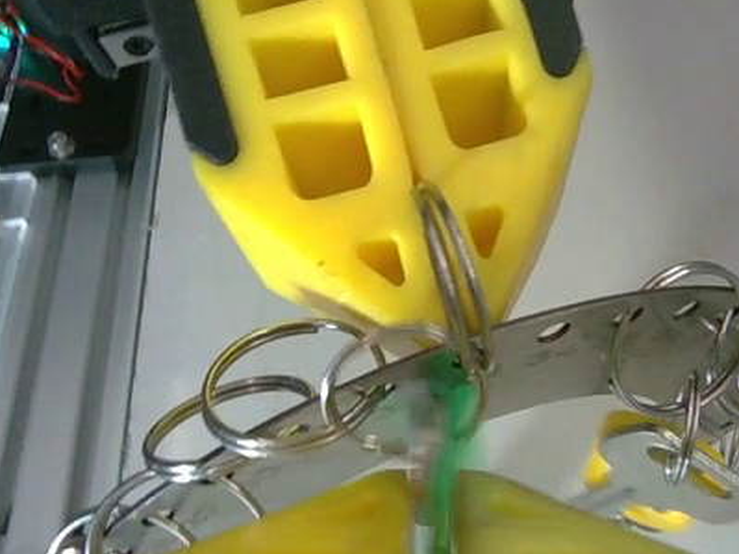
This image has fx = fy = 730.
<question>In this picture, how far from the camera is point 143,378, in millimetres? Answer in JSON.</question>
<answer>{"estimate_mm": 324}</answer>
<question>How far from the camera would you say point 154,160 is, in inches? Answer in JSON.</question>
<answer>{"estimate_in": 15.2}</answer>
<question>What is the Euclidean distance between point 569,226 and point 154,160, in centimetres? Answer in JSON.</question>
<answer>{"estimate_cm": 21.6}</answer>
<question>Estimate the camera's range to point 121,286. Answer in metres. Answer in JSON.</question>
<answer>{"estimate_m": 0.350}</answer>
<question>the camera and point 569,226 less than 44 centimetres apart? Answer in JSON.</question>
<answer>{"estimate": true}</answer>
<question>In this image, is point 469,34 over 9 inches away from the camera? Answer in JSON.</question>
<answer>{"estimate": false}</answer>
